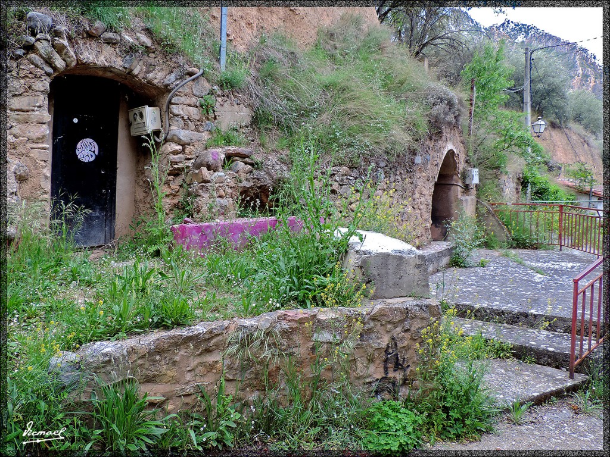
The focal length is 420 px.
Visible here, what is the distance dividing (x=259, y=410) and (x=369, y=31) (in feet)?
32.9

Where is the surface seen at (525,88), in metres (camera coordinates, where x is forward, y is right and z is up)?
(18.25, 9.64, 6.10)

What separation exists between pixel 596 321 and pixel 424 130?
501cm

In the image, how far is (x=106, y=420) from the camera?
2.30 metres

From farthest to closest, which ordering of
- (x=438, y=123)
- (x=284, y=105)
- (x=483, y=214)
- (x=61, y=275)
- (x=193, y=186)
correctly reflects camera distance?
(x=483, y=214) → (x=438, y=123) → (x=284, y=105) → (x=193, y=186) → (x=61, y=275)

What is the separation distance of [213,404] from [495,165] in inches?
453

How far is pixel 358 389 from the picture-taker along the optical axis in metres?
3.03

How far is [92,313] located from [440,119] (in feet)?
26.2

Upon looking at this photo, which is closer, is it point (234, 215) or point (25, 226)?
point (25, 226)

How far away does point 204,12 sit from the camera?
22.1ft

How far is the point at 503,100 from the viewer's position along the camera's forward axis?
40.5 ft

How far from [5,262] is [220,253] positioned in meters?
1.82

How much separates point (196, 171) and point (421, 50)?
36.2 feet

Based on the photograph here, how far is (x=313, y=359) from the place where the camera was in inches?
116

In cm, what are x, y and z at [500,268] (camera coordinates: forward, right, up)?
(756, 353, -73)

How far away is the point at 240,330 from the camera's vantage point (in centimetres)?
277

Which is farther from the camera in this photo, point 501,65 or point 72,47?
point 501,65

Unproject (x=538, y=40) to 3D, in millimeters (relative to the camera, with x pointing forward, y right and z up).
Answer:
(26625, 14867, 12019)

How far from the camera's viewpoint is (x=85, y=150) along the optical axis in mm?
5520

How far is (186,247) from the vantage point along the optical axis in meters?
4.37

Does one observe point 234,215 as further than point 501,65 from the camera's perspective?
No

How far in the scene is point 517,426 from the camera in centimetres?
319

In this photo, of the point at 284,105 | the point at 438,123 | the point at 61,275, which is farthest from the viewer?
the point at 438,123
